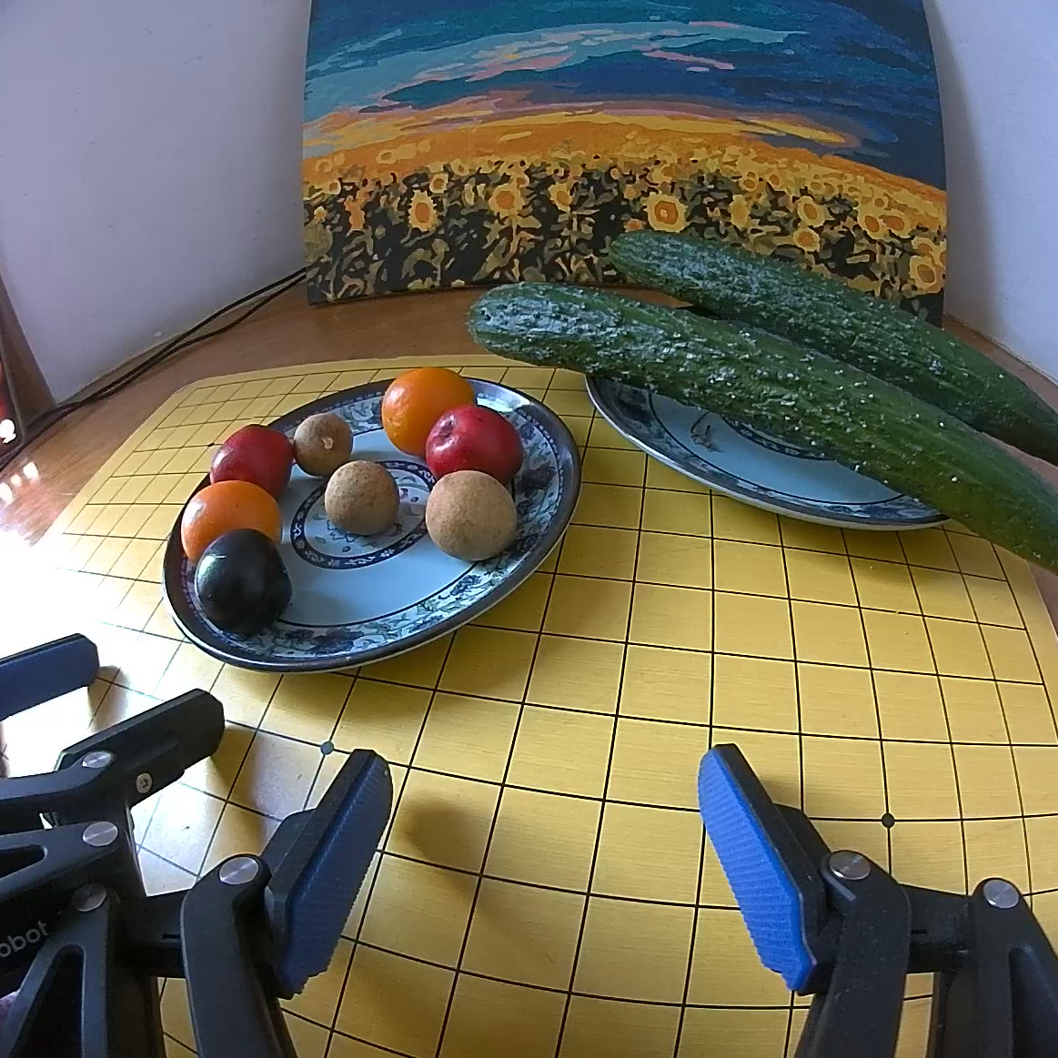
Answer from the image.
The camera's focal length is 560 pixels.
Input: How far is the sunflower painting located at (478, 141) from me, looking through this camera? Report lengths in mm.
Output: 291
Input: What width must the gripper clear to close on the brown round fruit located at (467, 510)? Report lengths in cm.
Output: 2.6
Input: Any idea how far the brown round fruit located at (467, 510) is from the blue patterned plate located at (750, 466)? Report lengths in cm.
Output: 10.5
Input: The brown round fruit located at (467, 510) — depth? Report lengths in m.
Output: 0.151
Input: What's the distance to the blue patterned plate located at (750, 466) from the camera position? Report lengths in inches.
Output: 7.4
